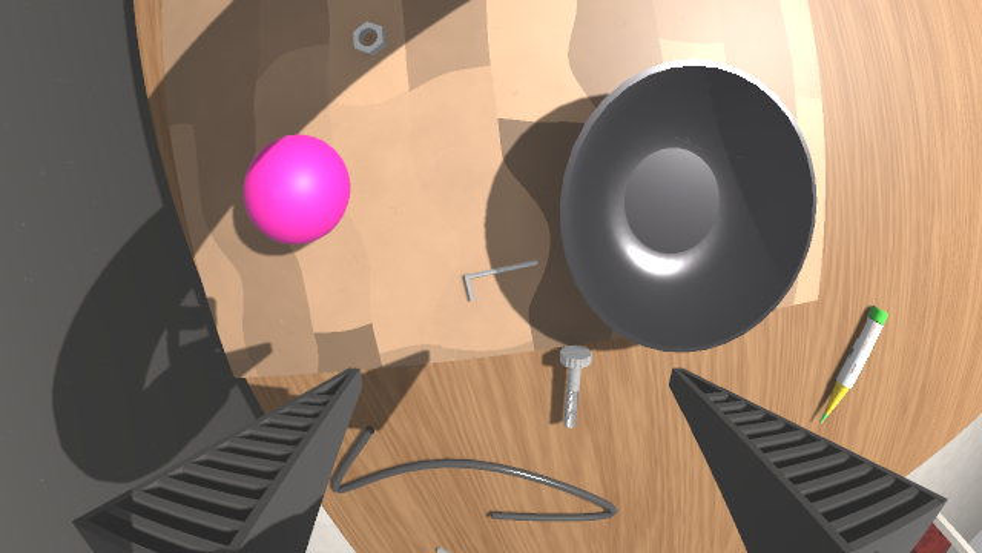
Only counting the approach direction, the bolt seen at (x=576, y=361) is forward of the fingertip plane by 11 centimetres.
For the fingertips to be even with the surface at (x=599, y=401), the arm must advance 12 centimetres.
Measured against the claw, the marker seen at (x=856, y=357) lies right.
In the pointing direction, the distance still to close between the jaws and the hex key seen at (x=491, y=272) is 12 centimetres.
